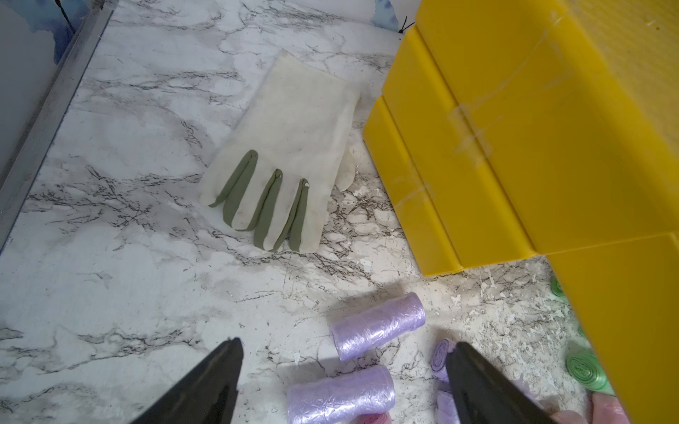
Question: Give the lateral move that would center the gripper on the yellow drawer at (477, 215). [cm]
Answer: Close to 10.9 cm right.

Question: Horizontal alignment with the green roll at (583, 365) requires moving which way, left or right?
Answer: Confirmed: right.

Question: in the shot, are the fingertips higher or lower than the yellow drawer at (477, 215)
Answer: The fingertips are lower in the shot.

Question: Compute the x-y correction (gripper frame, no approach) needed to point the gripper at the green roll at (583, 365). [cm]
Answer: Go 29.6 cm right and 19.7 cm down.

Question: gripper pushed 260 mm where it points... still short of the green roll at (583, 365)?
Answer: No.

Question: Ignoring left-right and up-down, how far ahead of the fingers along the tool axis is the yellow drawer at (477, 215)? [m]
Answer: About 0.111 m along the axis.

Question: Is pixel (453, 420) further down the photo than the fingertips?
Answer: Yes.

